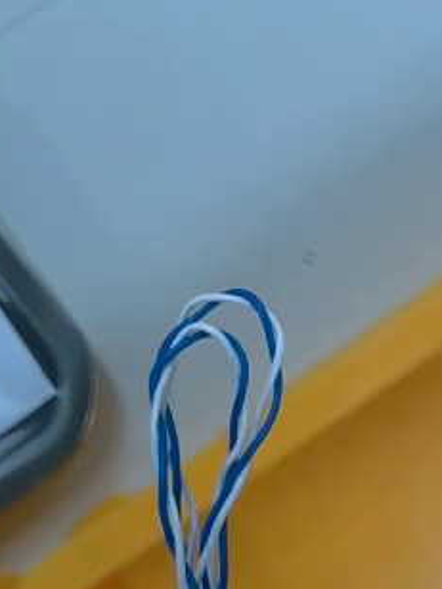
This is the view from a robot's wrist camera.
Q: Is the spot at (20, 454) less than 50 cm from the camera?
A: Yes
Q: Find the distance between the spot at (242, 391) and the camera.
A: 29.4 cm
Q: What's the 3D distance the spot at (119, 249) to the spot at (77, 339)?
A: 4.8 cm
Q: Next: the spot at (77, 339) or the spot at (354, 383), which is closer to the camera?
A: The spot at (354, 383)
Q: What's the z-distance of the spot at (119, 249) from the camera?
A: 30.0 cm
